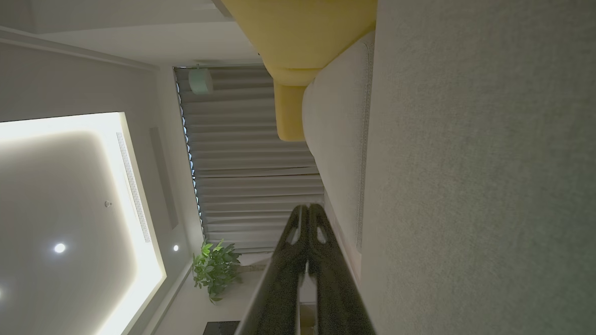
* **the point at x=543, y=315 depth estimate:** 0.103 meters
* **the point at x=168, y=174 depth:** 3.749 meters
* **closer to camera (the point at x=90, y=326 vs the point at x=404, y=303):** the point at x=404, y=303
